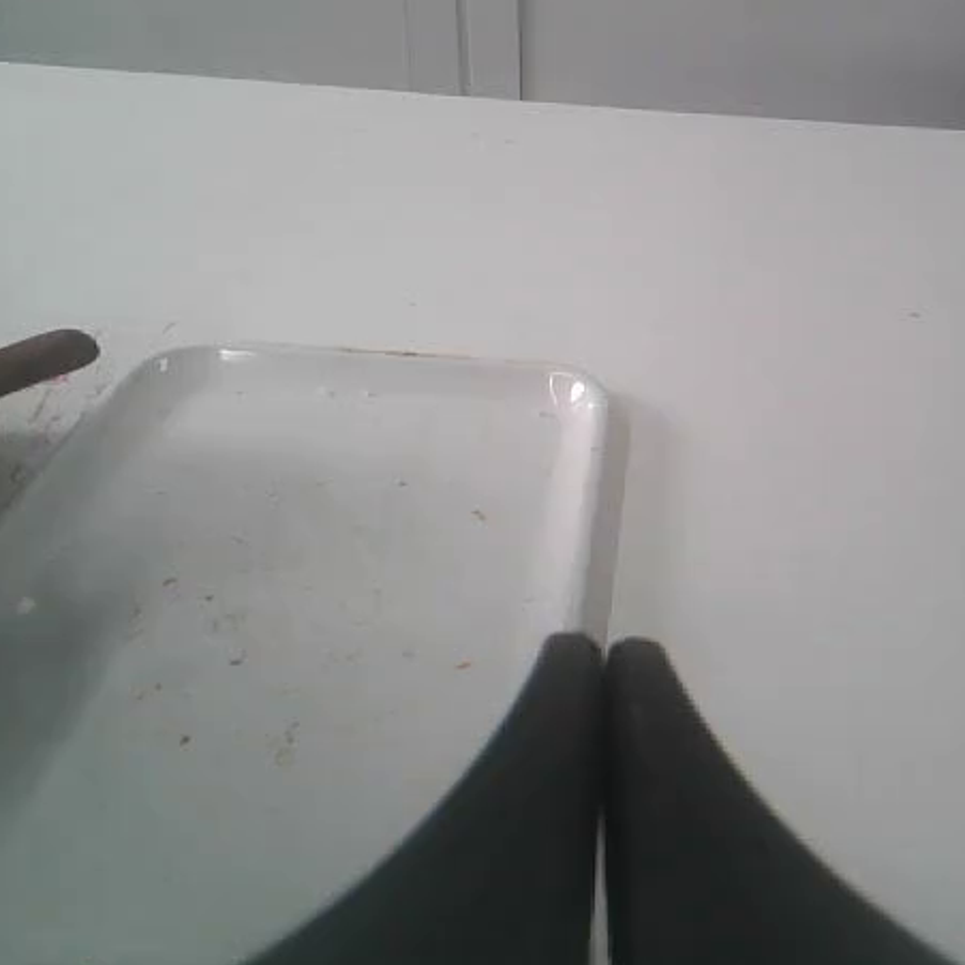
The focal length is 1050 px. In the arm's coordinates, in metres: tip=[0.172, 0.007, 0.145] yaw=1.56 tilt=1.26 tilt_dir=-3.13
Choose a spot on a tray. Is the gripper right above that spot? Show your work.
Tray: at (354, 565)
Where the gripper would land: below the image
Offset right in the image ≈ -0.092 m
Offset up in the image ≈ 0.184 m
Image right, in the arm's axes = (cos(yaw), sin(yaw)) = (cos(1.56), sin(1.56)) = (0.011, 1.000)
Image up, in the arm's axes = (-sin(yaw), cos(yaw)) = (-1.000, 0.011)
Move = offset right * image right + offset up * image up = -0.092 * (0.011, 1.000) + 0.184 * (-1.000, 0.011) = (-0.185, -0.090) m
New position = tip + move = (0.172, 0.007) + (-0.185, -0.090) = (-0.013, -0.083) m
Length of the move = sqrt((-0.185)^2 + (-0.090)^2) = 0.206 m
Lined up (within 0.02 m)? 0.206 >= 0.02, so no
